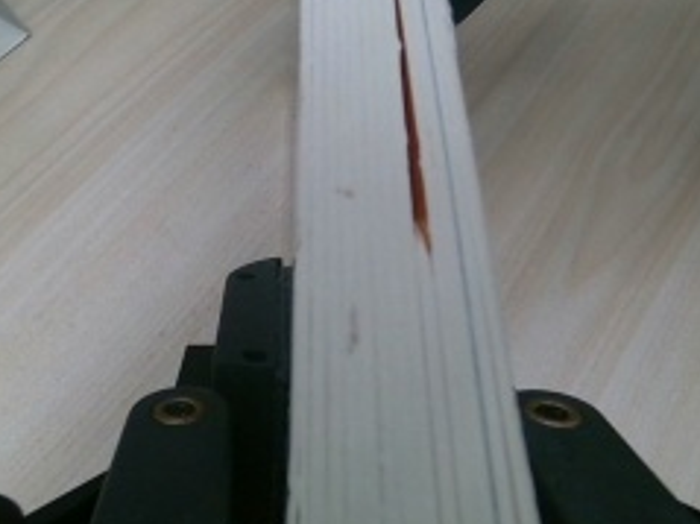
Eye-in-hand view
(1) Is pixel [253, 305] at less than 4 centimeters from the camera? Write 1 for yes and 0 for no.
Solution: 0
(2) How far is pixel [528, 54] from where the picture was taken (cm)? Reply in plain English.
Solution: Pixel [528, 54] sits about 25.3 centimeters away.
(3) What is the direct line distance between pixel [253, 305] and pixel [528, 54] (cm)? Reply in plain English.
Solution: approx 19.6 centimeters
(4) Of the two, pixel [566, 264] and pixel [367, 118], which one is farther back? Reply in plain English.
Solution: I think pixel [566, 264].
